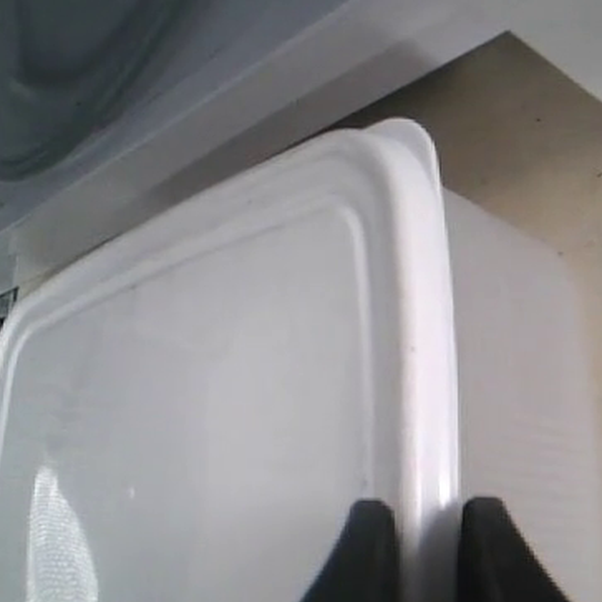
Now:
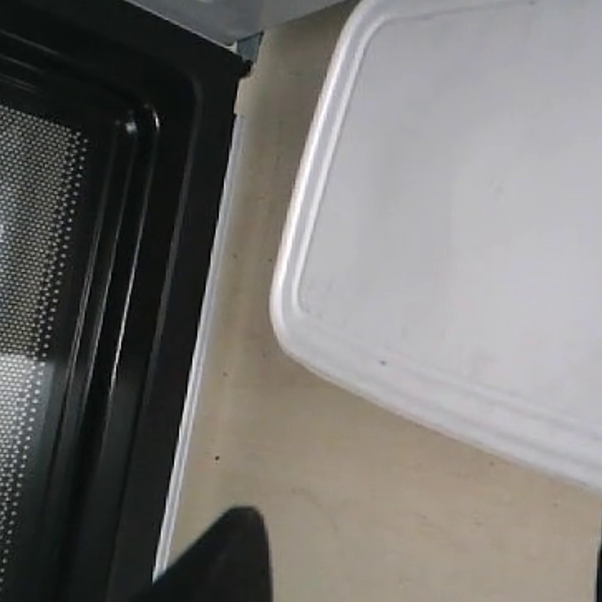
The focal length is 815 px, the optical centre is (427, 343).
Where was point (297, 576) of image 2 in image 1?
out of view
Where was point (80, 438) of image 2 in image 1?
out of view
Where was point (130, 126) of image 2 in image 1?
out of view
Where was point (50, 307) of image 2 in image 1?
out of view
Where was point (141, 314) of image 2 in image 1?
out of view
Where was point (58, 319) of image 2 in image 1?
out of view
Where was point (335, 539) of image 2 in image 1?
out of view
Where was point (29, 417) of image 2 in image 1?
out of view
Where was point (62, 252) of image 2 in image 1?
out of view
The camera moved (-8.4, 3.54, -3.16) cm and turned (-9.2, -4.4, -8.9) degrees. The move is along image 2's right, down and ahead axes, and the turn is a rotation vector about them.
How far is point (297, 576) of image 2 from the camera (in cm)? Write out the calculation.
Same point in image 1: out of view, so can't triangulate
Estimated depth ≈ 35.4 cm
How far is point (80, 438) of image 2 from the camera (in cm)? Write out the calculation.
Same point in image 1: out of view, so can't triangulate
Estimated depth ≈ 38.2 cm
